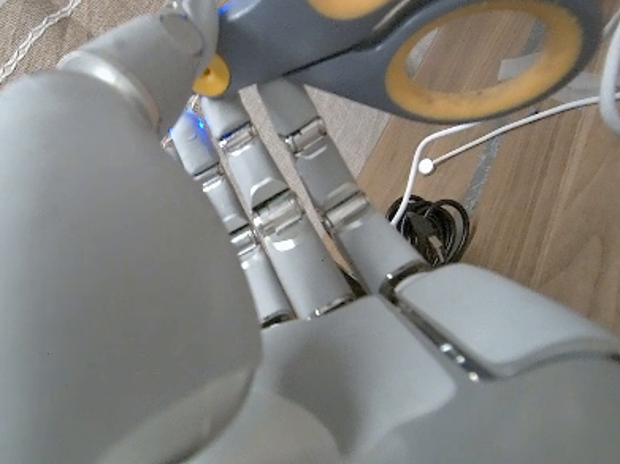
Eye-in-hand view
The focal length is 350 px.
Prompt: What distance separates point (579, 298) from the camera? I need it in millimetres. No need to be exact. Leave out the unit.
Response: 230

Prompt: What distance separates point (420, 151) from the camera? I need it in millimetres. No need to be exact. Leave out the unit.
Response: 500

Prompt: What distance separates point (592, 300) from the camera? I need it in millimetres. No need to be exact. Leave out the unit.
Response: 224

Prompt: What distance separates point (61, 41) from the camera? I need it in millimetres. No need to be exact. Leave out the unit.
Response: 426

